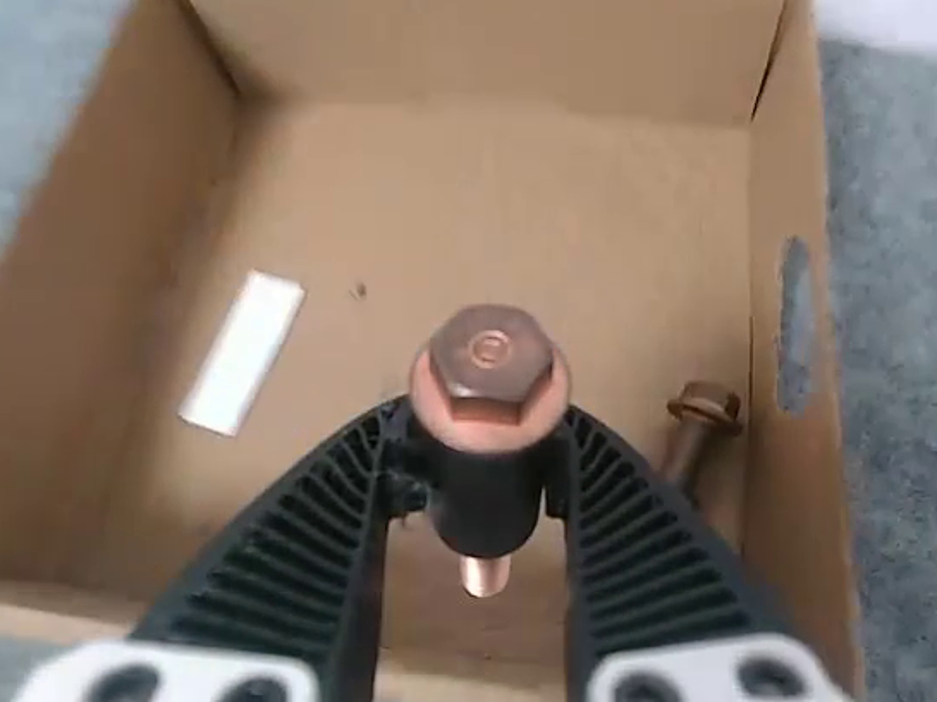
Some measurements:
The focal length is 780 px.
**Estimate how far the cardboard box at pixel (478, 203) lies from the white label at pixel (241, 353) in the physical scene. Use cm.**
8.8

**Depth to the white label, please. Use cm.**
24.0

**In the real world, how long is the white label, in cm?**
5.0

